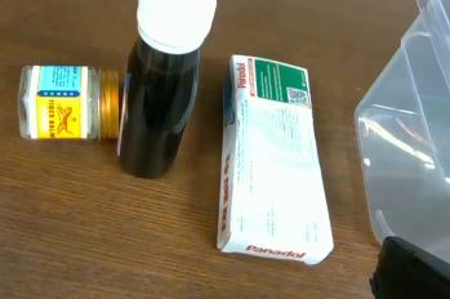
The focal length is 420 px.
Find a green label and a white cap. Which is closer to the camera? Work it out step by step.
Green label: pixel (283, 86), depth ≈ 25.6 cm
White cap: pixel (177, 1), depth ≈ 16.0 cm
Depths: 16.0 < 25.6
Closer to the camera: white cap
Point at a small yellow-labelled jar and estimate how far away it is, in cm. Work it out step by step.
Pixel: (67, 93)
Opposite edges: (68, 66), (68, 138)
Size in the image = 138 - 66 = 72 px
True size ≈ 3.8 cm
Depth = focal length · true size / size in the image = 420 · 3.8 / 72 = 22.2 cm
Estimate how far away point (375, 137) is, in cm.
26.3
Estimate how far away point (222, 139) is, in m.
0.261
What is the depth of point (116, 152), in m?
0.242
